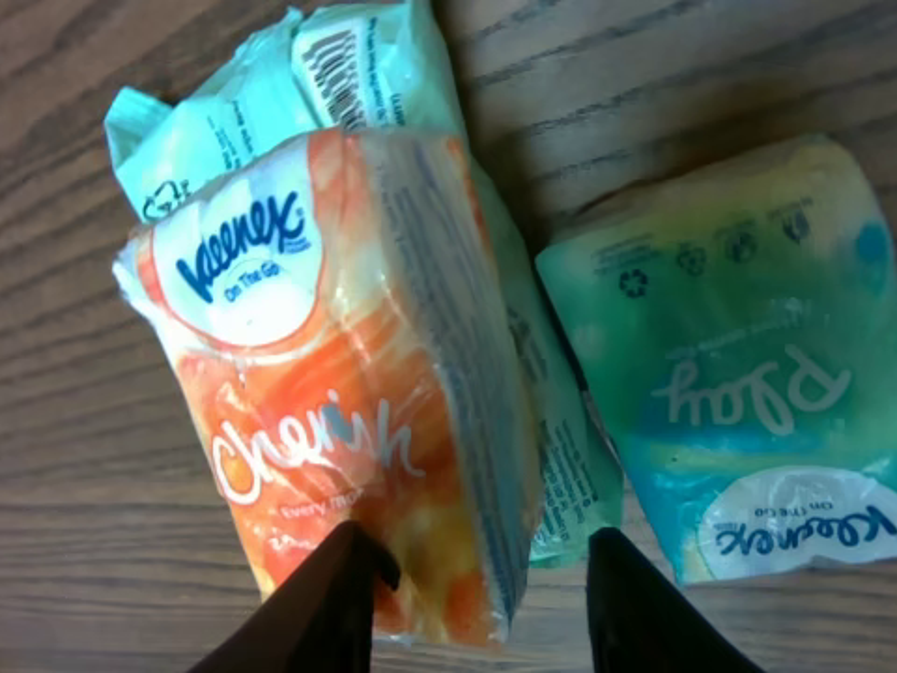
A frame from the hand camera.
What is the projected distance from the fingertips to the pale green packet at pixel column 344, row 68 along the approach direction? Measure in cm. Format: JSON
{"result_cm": 4.3}
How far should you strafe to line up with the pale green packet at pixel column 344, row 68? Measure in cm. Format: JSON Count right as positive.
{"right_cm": -2.6}
